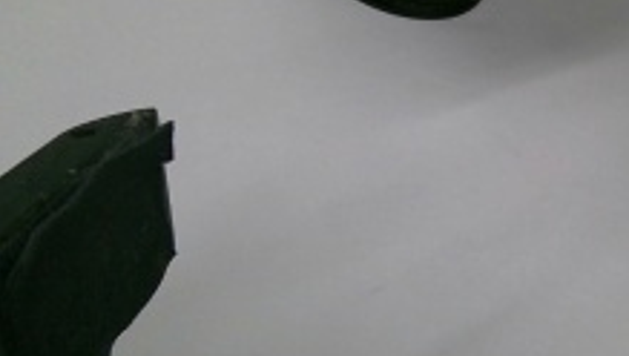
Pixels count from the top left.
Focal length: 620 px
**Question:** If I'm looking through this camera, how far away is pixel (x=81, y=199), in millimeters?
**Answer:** 75

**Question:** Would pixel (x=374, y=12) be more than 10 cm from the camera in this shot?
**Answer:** Yes.

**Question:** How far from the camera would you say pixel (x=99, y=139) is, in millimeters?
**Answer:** 86

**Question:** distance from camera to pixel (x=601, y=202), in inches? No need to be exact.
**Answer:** 8

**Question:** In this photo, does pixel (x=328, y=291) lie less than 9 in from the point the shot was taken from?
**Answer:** Yes.

